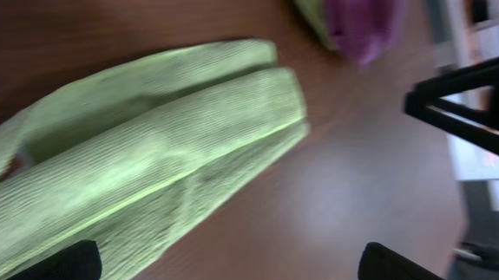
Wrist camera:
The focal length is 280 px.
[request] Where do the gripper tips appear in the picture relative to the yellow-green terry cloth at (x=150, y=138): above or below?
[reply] Below
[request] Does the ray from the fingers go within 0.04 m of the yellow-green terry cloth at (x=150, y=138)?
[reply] No
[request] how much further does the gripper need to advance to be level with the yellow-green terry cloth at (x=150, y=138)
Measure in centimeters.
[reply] 10.7 cm
